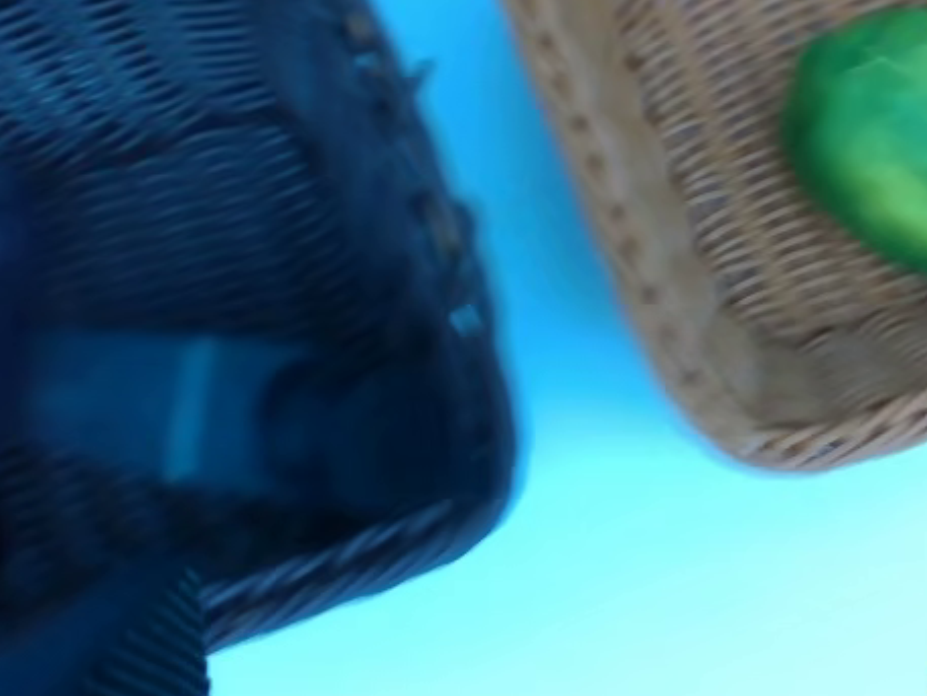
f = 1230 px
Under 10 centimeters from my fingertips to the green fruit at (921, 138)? no
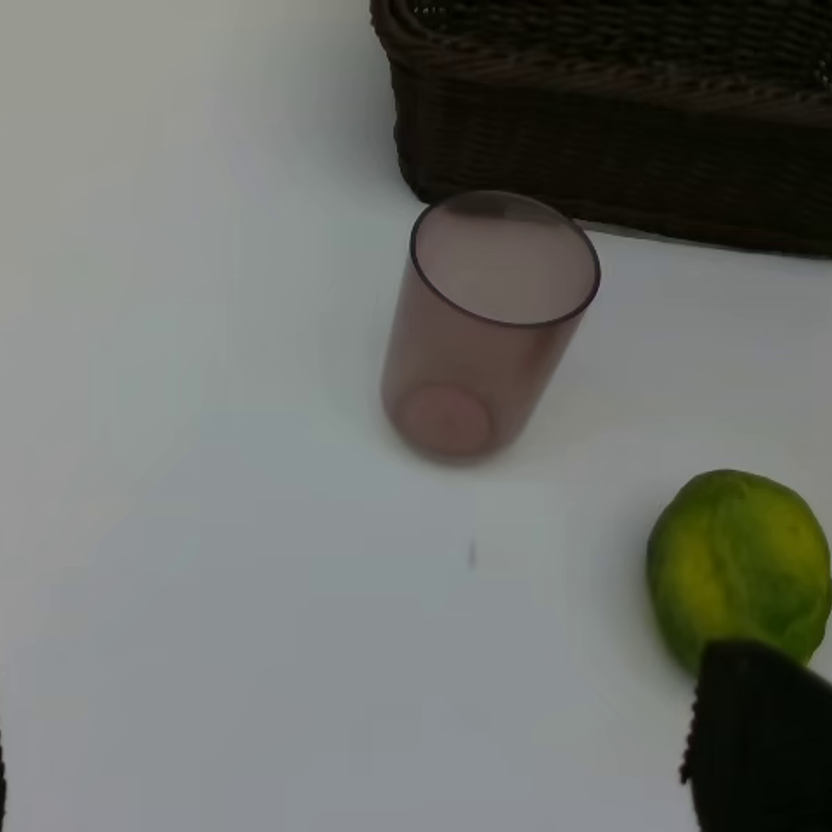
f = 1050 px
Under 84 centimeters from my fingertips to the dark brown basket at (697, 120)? yes
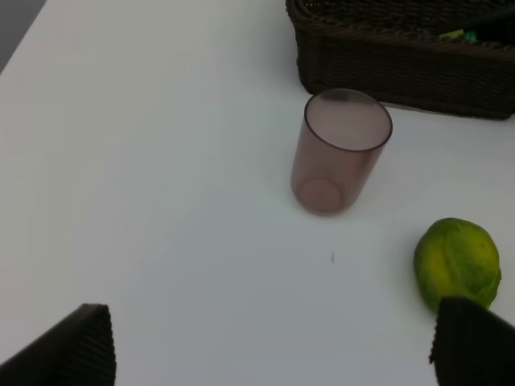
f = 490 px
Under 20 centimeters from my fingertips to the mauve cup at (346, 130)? no
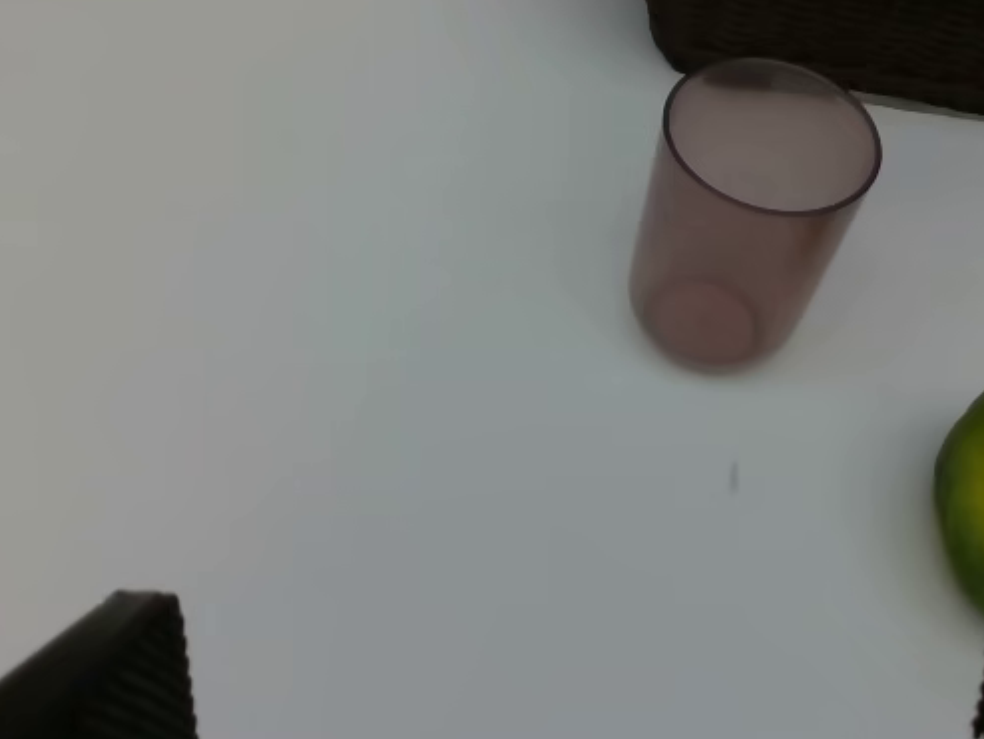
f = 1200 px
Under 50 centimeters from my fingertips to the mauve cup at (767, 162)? yes
